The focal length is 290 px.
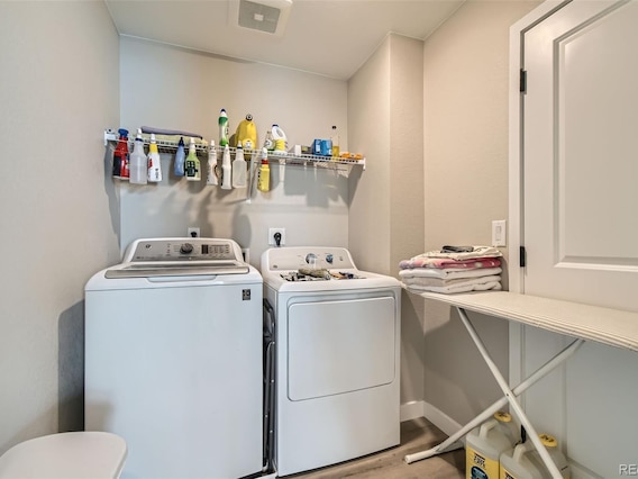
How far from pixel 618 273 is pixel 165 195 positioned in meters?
2.31

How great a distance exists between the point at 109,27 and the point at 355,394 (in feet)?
8.09

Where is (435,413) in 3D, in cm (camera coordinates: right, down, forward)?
(73, 108, 176)

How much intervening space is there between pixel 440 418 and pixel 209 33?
279 centimetres

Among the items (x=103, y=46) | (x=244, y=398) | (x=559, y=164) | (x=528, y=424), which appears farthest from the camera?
(x=103, y=46)

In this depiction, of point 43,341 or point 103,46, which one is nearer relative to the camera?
point 43,341

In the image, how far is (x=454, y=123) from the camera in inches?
64.3

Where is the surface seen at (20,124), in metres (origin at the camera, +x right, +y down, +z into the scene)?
(-0.96, -0.37, 0.97)

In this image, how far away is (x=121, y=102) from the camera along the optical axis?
74.8 inches

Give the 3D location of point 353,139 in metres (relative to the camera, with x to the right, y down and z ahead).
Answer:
(0.28, -0.80, 2.30)

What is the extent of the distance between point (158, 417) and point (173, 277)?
582 millimetres

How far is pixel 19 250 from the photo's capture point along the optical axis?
0.97m

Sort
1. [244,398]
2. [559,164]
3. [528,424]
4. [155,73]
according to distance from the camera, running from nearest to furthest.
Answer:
[528,424] → [559,164] → [244,398] → [155,73]

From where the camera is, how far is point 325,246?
7.25 feet

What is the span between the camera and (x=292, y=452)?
1.38 m

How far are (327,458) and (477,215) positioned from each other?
4.80ft

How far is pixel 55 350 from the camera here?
3.83 ft

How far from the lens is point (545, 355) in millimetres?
1163

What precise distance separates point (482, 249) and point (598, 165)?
1.73ft

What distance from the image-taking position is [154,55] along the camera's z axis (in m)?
1.96

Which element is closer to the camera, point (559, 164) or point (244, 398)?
point (559, 164)

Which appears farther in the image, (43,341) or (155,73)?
(155,73)

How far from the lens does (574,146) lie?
3.52 feet
